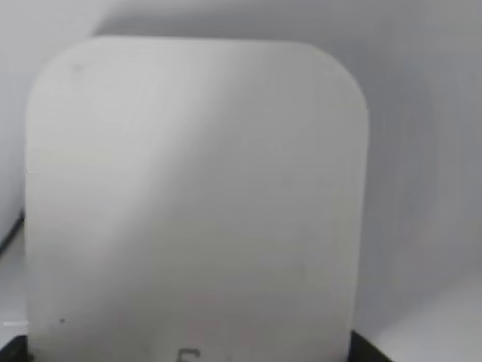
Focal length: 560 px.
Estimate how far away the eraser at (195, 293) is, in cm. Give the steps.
Real size ≈ 6.0 cm
Opposite edges: (30, 290), (354, 296)
Size in the image = √((354 - 30)² + (296 - 290)²) = 324 px
Depth = focal length × real size / size in the image = 560 × 6.0 / 324 = 10.4 cm
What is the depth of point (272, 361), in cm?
10.4
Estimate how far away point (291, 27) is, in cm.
12.4
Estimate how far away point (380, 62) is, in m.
0.125
